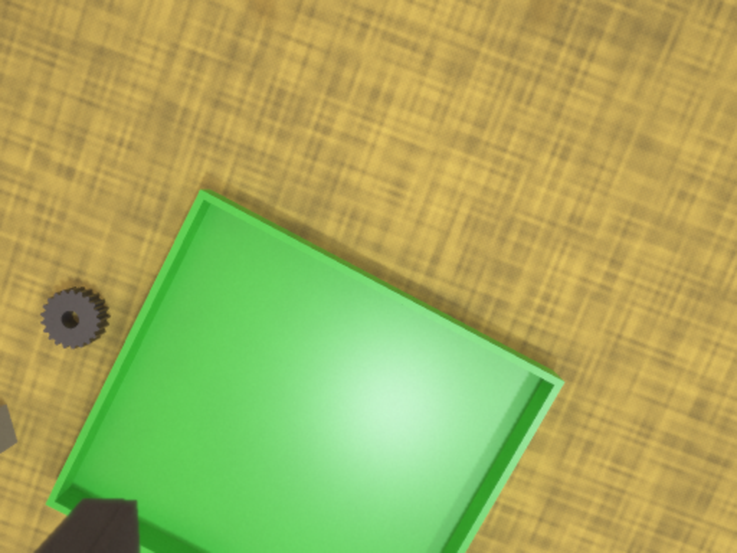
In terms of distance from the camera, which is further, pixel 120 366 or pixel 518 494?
pixel 518 494

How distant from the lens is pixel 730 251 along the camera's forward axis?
14.65 inches

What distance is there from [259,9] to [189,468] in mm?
259

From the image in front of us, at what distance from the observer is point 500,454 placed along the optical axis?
0.385 m

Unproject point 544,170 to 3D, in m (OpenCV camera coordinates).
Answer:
(0.096, -0.058, 0.369)

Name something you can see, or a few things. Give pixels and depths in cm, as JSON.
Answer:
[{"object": "tray", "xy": [300, 405], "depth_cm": 38.5}, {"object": "gear", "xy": [65, 321], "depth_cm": 37.5}]

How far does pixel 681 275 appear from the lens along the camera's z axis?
0.374 meters

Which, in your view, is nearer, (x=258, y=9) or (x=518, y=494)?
(x=258, y=9)

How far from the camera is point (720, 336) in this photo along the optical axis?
0.378 metres

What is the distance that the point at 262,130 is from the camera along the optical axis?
0.370 m

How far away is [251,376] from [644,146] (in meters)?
0.251

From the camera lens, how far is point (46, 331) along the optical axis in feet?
1.219

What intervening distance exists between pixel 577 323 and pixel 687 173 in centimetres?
10.0

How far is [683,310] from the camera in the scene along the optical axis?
377 mm

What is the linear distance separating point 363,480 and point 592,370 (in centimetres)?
14.4

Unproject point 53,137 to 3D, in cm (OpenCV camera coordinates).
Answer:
(-17.3, -7.6, 37.3)

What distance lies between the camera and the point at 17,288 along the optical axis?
383 millimetres
